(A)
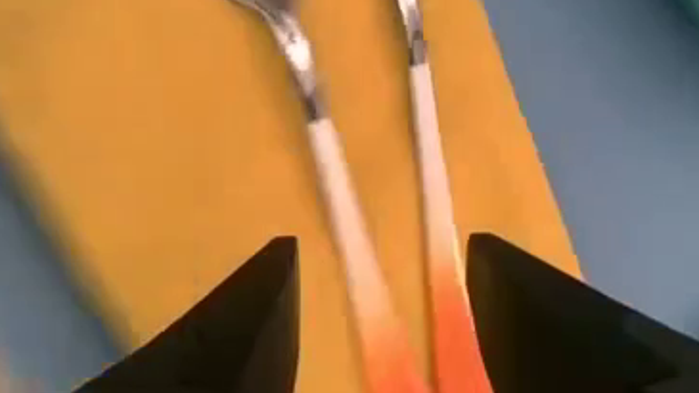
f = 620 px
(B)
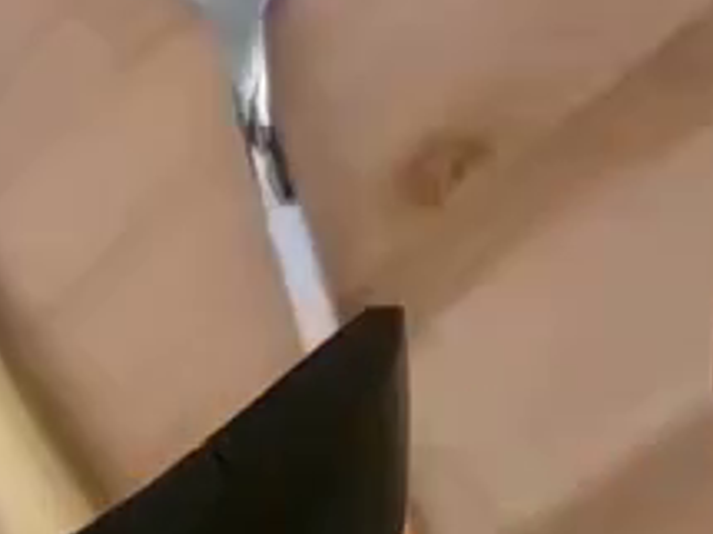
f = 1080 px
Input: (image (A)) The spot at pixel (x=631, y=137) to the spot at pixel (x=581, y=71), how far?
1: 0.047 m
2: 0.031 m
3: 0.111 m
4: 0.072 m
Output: 2: 0.031 m
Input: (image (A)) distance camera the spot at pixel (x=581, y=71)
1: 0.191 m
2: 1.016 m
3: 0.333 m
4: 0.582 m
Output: 1: 0.191 m
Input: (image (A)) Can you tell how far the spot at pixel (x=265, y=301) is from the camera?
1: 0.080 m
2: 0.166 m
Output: 1: 0.080 m
